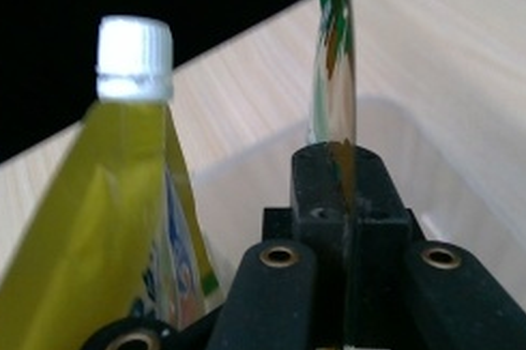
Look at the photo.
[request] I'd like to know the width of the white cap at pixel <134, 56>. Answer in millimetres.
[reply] 20
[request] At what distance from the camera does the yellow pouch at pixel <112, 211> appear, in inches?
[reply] 4.2
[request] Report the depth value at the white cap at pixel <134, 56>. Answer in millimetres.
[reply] 124
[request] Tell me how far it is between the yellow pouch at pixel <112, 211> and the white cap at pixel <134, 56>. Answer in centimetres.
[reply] 4.3
